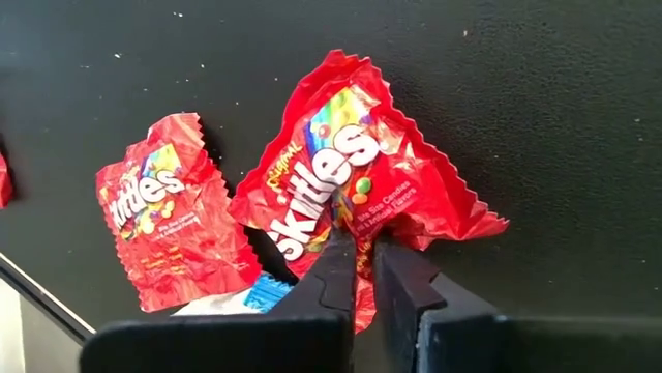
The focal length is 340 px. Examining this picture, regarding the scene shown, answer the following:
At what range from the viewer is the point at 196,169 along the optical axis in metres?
0.139

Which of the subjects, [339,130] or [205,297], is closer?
[339,130]

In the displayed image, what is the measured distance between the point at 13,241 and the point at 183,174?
0.609 ft

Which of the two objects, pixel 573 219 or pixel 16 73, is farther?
pixel 16 73

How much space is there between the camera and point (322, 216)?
0.107 m

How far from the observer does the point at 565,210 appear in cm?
10.2

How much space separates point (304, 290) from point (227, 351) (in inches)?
1.23

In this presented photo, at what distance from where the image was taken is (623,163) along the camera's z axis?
93 mm

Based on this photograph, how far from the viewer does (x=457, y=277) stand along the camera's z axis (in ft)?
0.393

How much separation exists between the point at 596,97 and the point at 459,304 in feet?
0.241

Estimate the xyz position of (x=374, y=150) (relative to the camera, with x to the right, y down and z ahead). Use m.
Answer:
(0.010, -0.010, 0.095)

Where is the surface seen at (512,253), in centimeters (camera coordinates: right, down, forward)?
(5.8, 2.2, 11.1)

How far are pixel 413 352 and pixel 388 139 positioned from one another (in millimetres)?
54

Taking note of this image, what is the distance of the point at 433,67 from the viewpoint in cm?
10.4

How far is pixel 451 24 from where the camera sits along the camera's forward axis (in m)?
0.099

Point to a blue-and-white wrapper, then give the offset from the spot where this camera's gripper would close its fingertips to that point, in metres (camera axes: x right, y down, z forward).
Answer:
[265, 295], offset (-0.040, 0.025, 0.025)

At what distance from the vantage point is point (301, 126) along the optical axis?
0.102m
